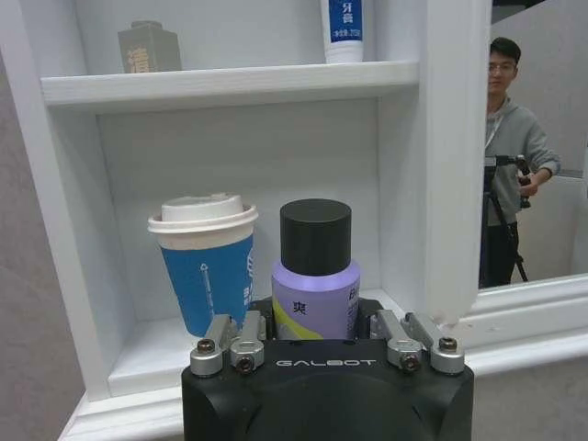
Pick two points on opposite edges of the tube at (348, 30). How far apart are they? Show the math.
True size ≈ 3.1 cm
Opposite edges: (324, 31), (362, 30)
Apparent size = √((362 - 324)² + (31 - 30)²) = 38 px
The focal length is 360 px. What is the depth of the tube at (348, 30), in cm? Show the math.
Depth = focal length × true size / apparent size = 360 × 3.1 / 38 = 29.4 cm
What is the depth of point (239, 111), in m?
0.330
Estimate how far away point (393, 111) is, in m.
0.314
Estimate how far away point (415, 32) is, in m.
0.254
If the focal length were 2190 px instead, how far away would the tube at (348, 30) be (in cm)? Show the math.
Depth = focal length × true size / apparent size = 2190 × 3.1 / 38 = 178.7 cm
